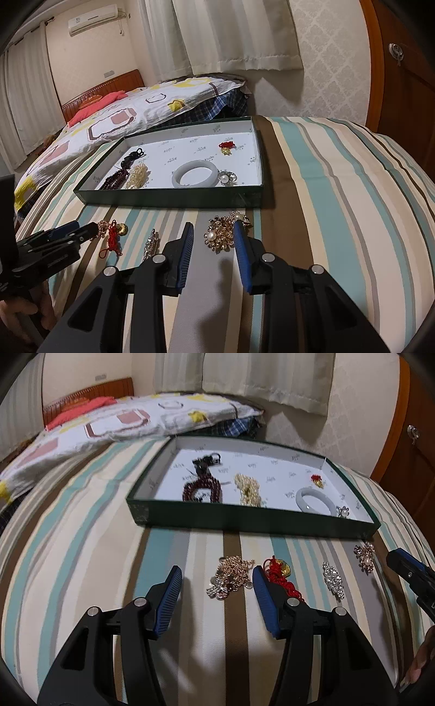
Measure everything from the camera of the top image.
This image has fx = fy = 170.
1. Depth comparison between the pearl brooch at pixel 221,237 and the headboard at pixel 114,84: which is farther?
The headboard, it's more distant.
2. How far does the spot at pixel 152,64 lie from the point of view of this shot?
The camera is 134.1 centimetres from the spot at pixel 152,64.
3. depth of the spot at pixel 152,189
19.0 centimetres or so.
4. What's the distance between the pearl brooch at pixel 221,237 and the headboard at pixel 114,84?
About 284.2 centimetres apart.
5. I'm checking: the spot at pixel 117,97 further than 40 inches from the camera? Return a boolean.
True
